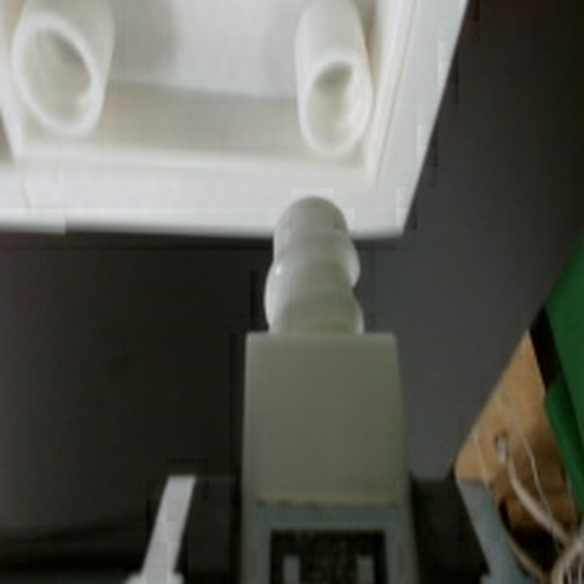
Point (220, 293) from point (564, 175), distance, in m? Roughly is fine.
0.22 meters or so.
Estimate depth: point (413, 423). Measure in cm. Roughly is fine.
Point (413, 423) sits about 38 centimeters away.
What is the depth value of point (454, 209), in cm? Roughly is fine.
Maybe 26 centimeters.
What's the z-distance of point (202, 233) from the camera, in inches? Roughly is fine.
The depth is 10 inches.
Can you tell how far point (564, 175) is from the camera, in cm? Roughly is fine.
It's about 25 centimeters away.
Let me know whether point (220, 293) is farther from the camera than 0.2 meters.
yep
